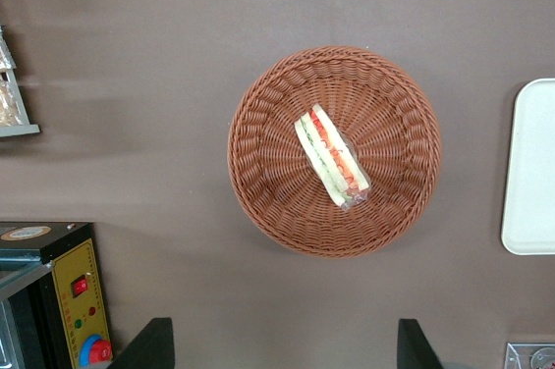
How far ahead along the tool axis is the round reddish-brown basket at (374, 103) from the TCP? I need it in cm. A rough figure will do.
Still 40cm.
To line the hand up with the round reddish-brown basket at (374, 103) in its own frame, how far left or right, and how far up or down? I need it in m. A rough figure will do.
Shift 0.10m right and 0.13m up.
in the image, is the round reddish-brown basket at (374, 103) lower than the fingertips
No.
